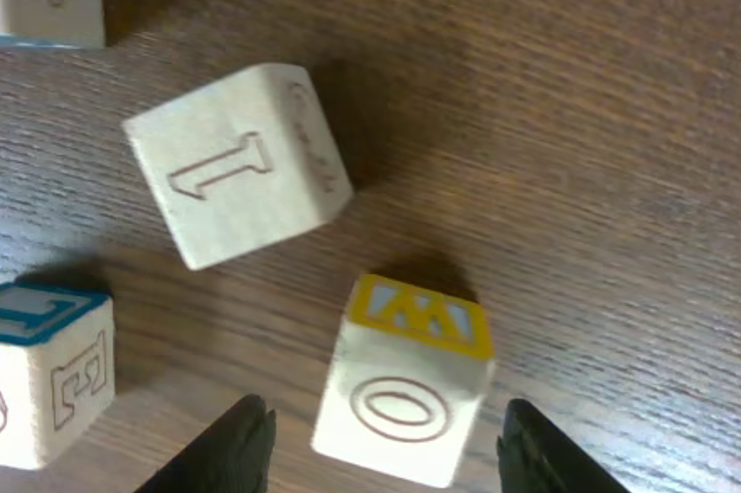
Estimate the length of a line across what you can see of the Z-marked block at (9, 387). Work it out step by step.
Physical size ≈ 4.2 cm
Endpoints: (9, 285), (9, 465)
Size in the image = 465 − 285 = 180 px
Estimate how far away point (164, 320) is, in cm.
14.0
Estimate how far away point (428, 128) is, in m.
0.123
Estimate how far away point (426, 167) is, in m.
0.125
